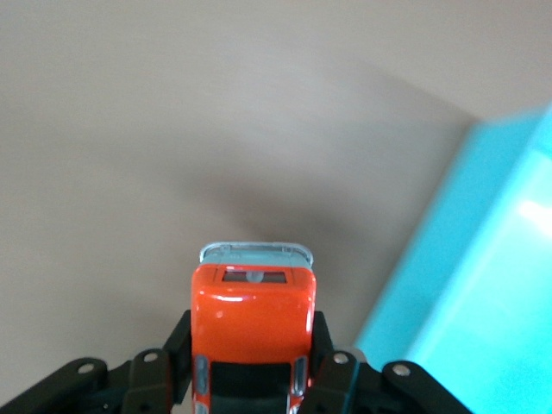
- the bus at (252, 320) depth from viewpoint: 4.9 inches
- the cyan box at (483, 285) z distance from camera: 12.6 inches
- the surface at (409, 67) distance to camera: 11.1 inches
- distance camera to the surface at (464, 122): 11.4 inches
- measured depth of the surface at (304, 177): 11.9 inches
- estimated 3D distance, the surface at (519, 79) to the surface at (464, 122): 2.2 inches
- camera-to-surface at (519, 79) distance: 11.2 inches
